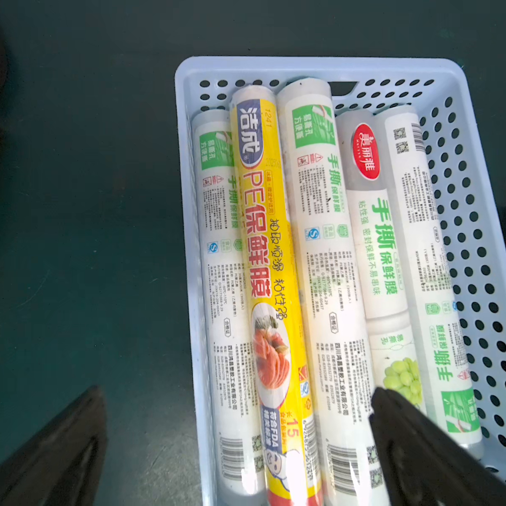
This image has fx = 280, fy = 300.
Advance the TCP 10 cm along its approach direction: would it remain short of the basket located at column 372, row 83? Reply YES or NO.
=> YES
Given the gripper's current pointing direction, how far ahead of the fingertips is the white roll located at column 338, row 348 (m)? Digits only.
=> 0.082
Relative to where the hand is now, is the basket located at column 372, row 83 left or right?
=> right
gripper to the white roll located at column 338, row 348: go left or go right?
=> right
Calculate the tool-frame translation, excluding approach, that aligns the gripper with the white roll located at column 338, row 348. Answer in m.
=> 0.065 to the right, 0.059 down
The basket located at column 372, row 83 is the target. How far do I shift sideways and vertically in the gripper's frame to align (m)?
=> 0.113 to the right, 0.096 up
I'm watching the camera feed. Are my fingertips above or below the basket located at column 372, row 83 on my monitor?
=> below
